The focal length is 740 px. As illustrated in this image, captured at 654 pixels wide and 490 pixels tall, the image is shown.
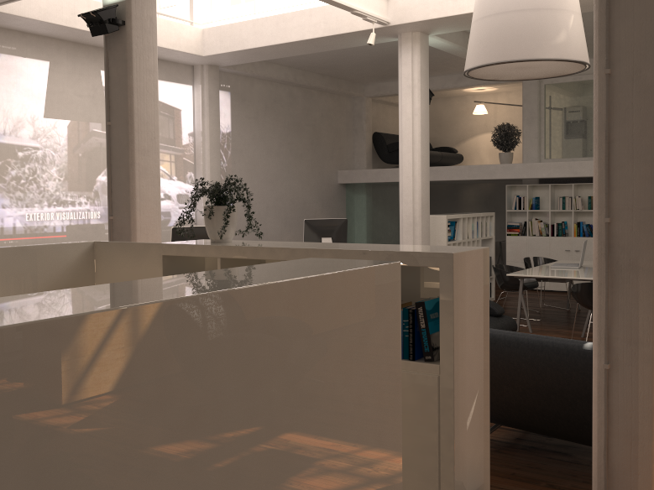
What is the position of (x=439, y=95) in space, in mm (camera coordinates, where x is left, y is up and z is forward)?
(-3416, 4557, 22654)

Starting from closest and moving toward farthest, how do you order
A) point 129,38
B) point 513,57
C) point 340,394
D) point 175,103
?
point 340,394 → point 129,38 → point 513,57 → point 175,103

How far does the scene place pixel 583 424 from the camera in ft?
18.9

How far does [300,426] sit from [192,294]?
84 cm

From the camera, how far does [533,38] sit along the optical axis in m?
7.84

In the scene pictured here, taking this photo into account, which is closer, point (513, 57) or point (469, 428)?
point (469, 428)

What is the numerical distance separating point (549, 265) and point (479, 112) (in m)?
8.75

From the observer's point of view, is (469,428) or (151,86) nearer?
(469,428)

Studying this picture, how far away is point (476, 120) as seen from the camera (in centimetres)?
2279

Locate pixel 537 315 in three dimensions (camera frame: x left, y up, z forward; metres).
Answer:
(-3.94, -1.31, 14.07)

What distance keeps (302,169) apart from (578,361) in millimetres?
13493

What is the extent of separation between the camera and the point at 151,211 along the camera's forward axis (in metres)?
7.50

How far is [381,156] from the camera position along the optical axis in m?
20.8

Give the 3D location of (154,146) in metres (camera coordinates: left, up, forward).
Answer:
(1.76, 1.00, 7.50)

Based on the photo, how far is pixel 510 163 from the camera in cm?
1894

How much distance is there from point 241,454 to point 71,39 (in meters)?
11.4

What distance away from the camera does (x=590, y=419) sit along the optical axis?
18.6 feet

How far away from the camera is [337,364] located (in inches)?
125

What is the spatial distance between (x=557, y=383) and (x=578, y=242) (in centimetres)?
1199

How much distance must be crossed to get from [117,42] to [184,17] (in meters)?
8.14

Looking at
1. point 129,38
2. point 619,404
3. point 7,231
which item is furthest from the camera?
point 7,231

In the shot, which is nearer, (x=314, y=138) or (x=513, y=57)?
(x=513, y=57)

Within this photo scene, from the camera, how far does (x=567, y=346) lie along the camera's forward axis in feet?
18.6
